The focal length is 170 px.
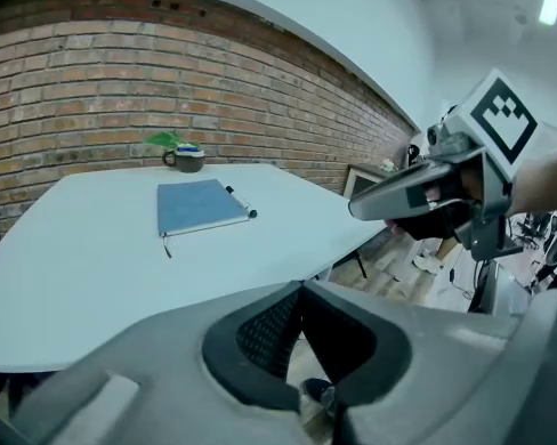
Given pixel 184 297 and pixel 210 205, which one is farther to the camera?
pixel 210 205

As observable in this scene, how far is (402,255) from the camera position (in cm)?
156.2

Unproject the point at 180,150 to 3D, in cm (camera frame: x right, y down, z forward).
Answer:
(-31.1, -21.5, 48.3)

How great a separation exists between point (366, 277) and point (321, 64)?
5.209ft

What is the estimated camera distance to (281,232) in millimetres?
299

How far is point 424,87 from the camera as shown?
136.6 centimetres

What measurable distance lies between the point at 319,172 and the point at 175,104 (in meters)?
0.97

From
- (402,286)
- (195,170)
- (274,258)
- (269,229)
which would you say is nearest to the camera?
(274,258)

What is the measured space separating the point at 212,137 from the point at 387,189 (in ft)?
2.54

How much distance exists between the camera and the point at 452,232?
126 mm

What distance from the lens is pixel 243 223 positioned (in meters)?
0.31

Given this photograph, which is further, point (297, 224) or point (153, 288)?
point (297, 224)

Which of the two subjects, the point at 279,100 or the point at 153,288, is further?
the point at 279,100

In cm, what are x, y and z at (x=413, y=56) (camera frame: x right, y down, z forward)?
(139.6, -173.9, 97.1)

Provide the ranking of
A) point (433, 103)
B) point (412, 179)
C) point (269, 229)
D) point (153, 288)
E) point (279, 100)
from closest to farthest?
point (412, 179) < point (153, 288) < point (269, 229) < point (279, 100) < point (433, 103)

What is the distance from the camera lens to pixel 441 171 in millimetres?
94

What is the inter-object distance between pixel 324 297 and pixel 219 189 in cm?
37.2

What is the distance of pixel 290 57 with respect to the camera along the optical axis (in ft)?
2.16

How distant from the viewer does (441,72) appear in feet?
4.29

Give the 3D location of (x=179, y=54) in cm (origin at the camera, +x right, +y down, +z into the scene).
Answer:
(-41.3, -62.2, 44.2)

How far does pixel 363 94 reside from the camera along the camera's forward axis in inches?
41.63

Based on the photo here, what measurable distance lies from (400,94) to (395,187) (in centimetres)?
189.0
